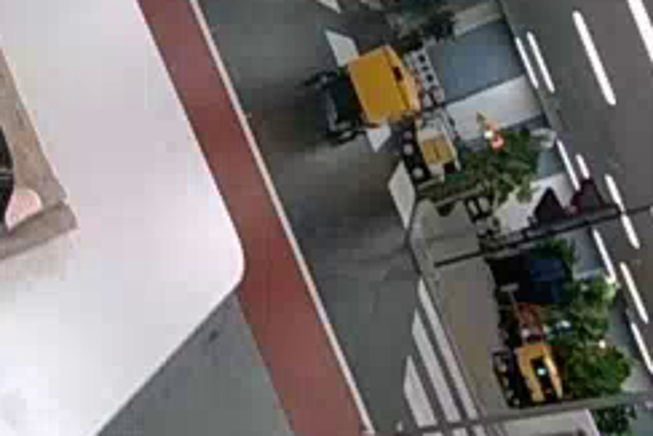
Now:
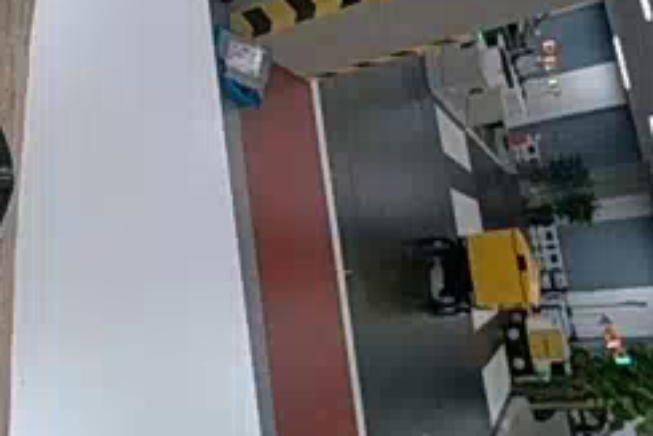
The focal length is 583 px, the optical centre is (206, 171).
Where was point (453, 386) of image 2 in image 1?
[367, 203]
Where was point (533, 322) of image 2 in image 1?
[422, 133]
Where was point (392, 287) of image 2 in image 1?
[292, 126]
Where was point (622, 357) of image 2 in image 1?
[496, 141]
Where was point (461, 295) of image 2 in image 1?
[354, 119]
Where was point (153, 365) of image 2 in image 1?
[77, 28]
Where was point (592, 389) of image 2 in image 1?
[479, 175]
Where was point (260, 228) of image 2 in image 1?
hidden
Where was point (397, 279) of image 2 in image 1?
[295, 118]
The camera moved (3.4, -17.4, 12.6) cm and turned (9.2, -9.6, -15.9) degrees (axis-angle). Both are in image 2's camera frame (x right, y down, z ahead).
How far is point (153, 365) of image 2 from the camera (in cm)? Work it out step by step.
Match in image 1: (77, 28)
Lens distortion: small
With the camera's turn undone = (77, 28) rotated by (-9.2, 9.6, 15.9) degrees = (207, 110)
Shift in y = 110 − 365 = -255 px
Pixels from centre = 110 − 171 = -61 px
Depth = (focal length × move down − pixels from centre × move ahead) / shift = (583 × (-17.4) − (-61) × 12.6) / (-255) = (-10144.2 − (-768.6)) / (-255) = -9375.6 / (-255) = 36.8 cm
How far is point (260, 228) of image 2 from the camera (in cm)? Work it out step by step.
Match in image 1: hidden, so can't triangulate
Estimated depth ≈ 243.4 cm
